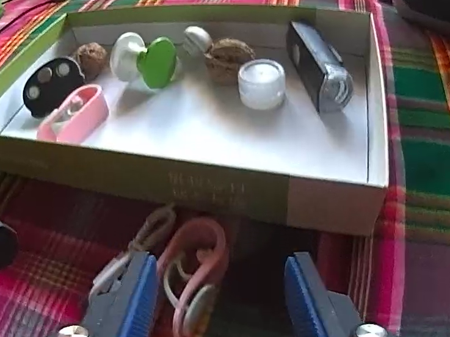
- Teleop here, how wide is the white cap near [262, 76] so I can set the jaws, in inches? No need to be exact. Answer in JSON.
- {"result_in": 1}
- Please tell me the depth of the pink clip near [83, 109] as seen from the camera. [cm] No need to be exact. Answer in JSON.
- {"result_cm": 21}
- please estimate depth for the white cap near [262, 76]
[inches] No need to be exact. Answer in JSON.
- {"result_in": 8}
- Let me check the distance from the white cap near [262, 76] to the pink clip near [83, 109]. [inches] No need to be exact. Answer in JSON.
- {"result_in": 4}
